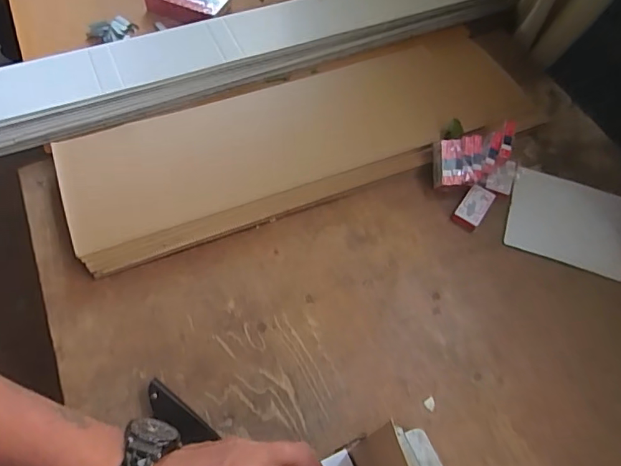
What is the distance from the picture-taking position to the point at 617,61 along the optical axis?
0.787 m

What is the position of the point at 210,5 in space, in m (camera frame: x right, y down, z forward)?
(-0.181, -0.412, 0.872)

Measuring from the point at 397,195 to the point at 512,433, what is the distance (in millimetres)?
345

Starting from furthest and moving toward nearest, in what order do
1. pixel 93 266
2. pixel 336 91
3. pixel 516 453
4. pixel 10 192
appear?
1. pixel 10 192
2. pixel 336 91
3. pixel 93 266
4. pixel 516 453

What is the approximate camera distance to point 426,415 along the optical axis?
0.568 metres

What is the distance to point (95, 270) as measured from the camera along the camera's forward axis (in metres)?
0.622

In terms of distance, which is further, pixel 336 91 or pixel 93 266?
pixel 336 91

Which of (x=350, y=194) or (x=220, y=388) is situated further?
(x=350, y=194)

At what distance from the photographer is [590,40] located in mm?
795

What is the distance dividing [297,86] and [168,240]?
331 millimetres

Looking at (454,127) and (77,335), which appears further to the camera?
(454,127)

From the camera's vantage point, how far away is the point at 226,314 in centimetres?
61.7

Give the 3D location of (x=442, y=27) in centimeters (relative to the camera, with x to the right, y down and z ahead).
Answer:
(24.9, -38.8, 90.6)

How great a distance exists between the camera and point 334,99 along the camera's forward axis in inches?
30.08

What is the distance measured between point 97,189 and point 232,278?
0.231m

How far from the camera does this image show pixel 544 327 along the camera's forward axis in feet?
2.082

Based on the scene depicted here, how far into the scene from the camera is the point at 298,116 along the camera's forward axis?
744 millimetres

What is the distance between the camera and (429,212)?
709 millimetres

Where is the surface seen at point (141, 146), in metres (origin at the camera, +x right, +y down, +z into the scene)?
(-0.252, -0.129, 0.718)

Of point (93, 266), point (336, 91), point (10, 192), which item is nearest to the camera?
point (93, 266)

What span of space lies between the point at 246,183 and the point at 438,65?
419 mm

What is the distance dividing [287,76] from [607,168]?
0.550m

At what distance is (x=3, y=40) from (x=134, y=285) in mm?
1387
